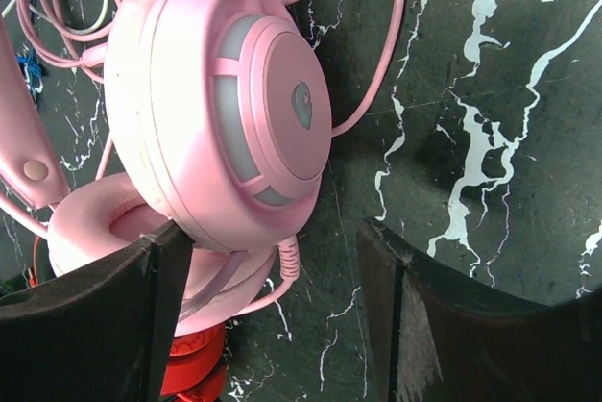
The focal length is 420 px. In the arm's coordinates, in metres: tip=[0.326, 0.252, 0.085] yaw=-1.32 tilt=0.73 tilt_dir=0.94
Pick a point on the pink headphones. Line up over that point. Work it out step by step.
Pink headphones: at (218, 103)
Going straight down, the gripper lands at: (272, 224)
Gap right in the image ≈ -0.007 m
Gap up in the image ≈ 0.045 m
Image right, in the arm's axes = (cos(yaw), sin(yaw)) = (cos(-1.32), sin(-1.32)) = (0.248, -0.969)
Image up, in the arm's axes = (-sin(yaw), cos(yaw)) = (0.969, 0.248)
Move = gap right × image right + gap up × image up = -0.007 × (0.248, -0.969) + 0.045 × (0.969, 0.248) = (0.042, 0.018) m
Goal = tip + move = (0.326, 0.252) + (0.042, 0.018) = (0.368, 0.270) m
Length of the move = √(0.042² + 0.018²) = 0.046 m
Lined up before moving (within 0.02 m)? 0.046 ≥ 0.02, so no
